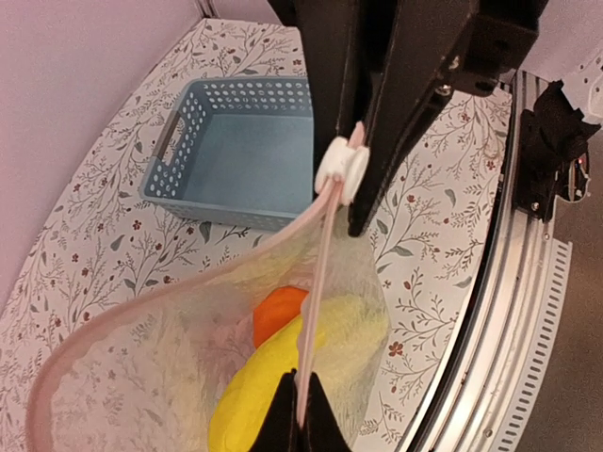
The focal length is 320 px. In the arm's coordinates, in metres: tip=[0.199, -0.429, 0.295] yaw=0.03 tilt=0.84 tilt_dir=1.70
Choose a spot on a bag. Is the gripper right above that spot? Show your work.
Bag: at (137, 380)
Where the gripper would land: (329, 356)
Gap right in the image ≈ -0.262 m
Gap up in the image ≈ -0.049 m
Image right, in the arm's axes = (cos(yaw), sin(yaw)) = (cos(0.03), sin(0.03)) = (1.000, 0.030)
Image up, in the arm's axes = (-sin(yaw), cos(yaw)) = (-0.030, 1.000)
Move = gap right × image right + gap up × image up = -0.262 × (1.000, 0.030) + (-0.049) × (-0.030, 1.000) = (-0.261, -0.057) m
Goal = tip + move = (0.199, -0.429) + (-0.261, -0.057) = (-0.062, -0.486) m
Length of the move = √((-0.261)² + (-0.057)²) = 0.267 m
Lined up (within 0.02 m)? 0.267 ≥ 0.02, so no
